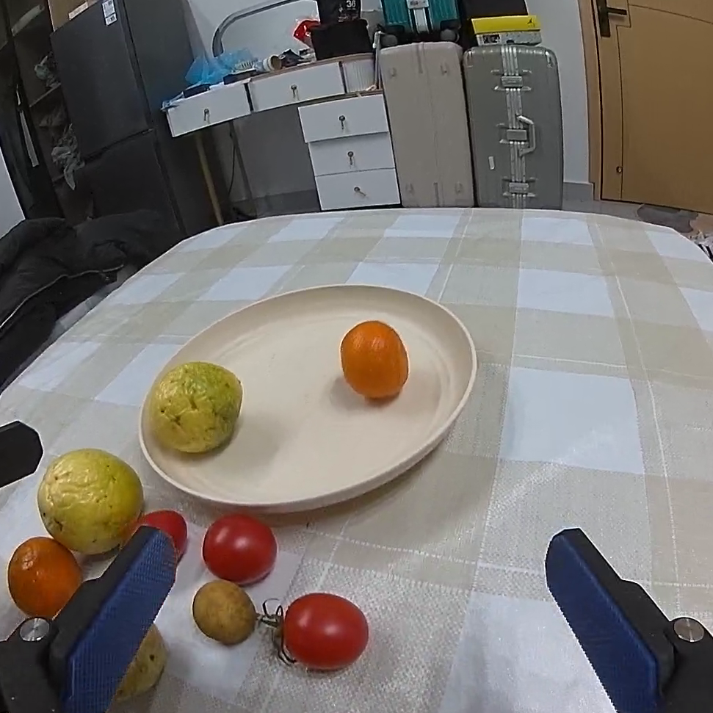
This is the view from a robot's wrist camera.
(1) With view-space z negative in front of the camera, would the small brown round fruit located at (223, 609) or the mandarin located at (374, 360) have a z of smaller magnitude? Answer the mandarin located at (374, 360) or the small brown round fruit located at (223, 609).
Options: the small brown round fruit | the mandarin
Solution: the small brown round fruit
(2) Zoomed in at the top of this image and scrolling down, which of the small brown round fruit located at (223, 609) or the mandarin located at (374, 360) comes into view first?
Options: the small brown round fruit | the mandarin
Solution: the mandarin
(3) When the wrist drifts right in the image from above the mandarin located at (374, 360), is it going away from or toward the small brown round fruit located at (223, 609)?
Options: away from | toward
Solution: away from
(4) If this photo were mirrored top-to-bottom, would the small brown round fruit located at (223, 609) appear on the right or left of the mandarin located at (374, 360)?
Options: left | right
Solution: left
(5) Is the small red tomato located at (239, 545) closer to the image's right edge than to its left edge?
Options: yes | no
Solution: no
